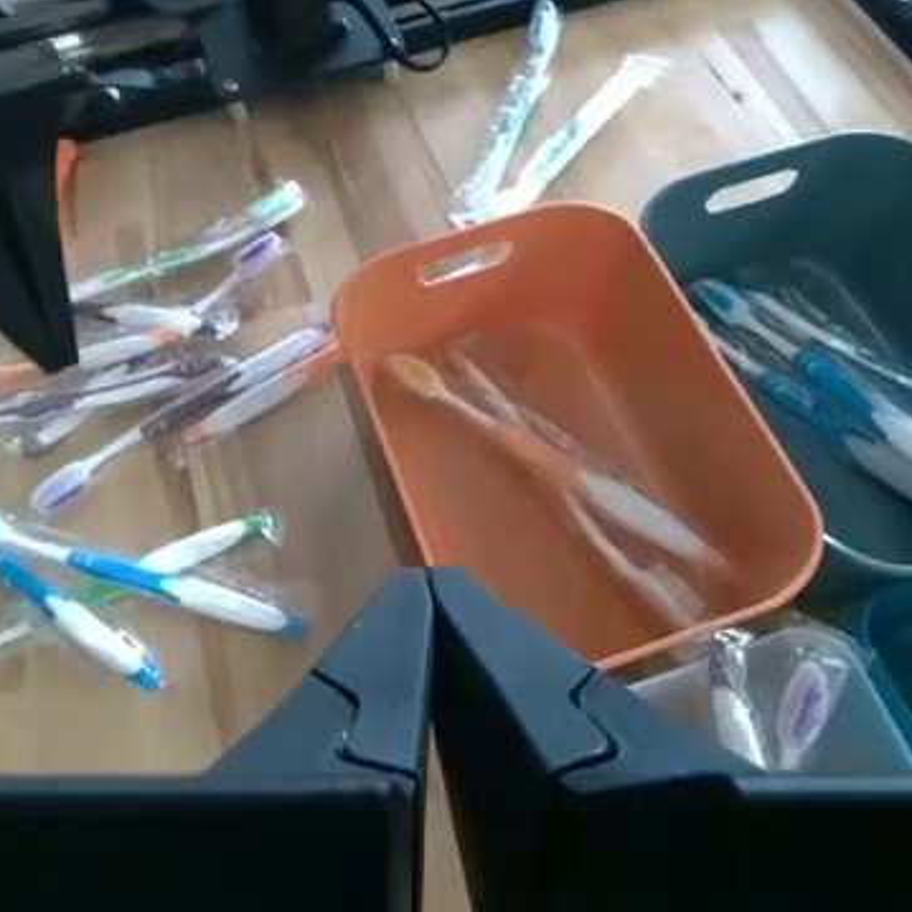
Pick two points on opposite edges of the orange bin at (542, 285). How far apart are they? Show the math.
Actual size ≈ 15.4 cm
Opposite edges: (403, 500), (730, 373)
Apparent size = √((730 - 403)² + (500 - 373)²) = 351 px
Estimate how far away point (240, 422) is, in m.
0.435
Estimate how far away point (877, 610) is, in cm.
31.1
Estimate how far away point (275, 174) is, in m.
0.518
